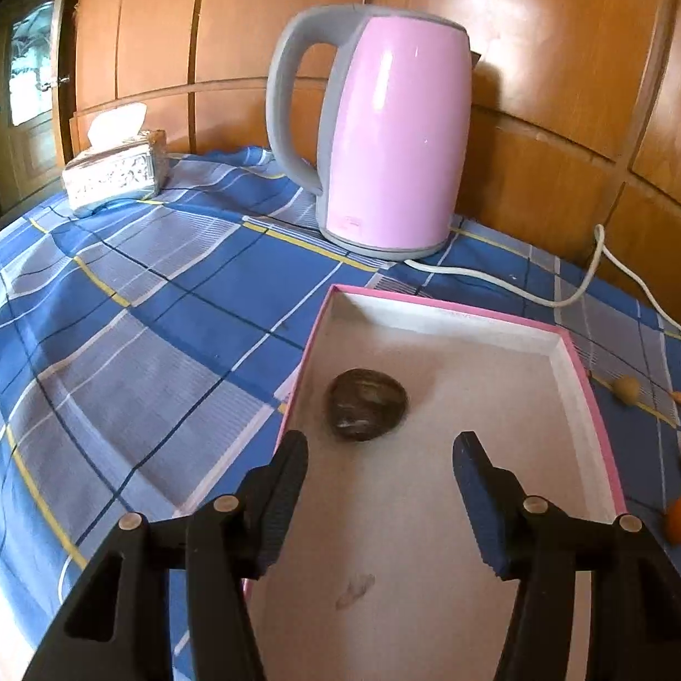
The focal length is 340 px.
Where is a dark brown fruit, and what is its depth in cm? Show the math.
Pixel: (368, 411)
Edge pixels: (325, 405), (408, 405)
Span in pixels = 408 − 325 = 83 px
Physical span ≈ 4.5 cm
Distance from the camera = focal length × physical span ÷ span in pixels = 340 × 4.5 ÷ 83 = 18.4 cm
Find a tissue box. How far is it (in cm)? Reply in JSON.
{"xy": [114, 171], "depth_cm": 33.6}
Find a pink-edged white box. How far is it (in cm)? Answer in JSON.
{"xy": [591, 400], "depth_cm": 19.2}
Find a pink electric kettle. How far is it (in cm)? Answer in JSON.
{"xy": [387, 146], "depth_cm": 24.5}
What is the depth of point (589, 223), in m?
0.372
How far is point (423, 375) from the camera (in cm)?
22.3
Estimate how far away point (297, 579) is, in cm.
12.5
